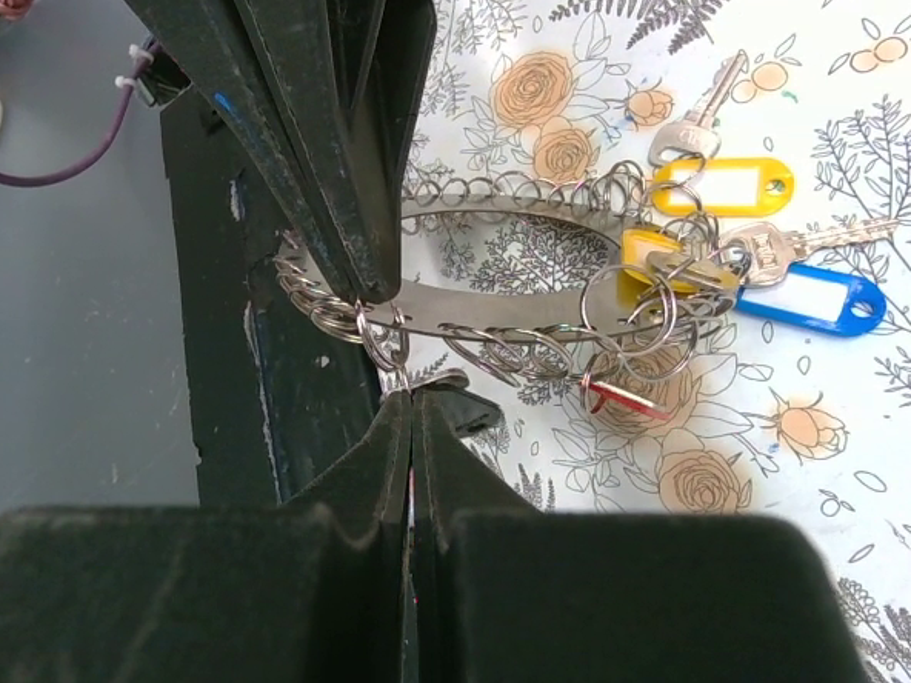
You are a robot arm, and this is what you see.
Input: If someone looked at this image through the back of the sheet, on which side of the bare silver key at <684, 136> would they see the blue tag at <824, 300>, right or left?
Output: left
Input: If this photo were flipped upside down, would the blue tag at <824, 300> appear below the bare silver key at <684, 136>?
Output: no
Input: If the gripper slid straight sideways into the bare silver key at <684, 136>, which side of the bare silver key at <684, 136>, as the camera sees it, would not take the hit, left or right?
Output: right
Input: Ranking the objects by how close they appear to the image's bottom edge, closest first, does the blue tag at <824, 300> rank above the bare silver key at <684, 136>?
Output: yes
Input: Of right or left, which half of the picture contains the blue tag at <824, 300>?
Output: right
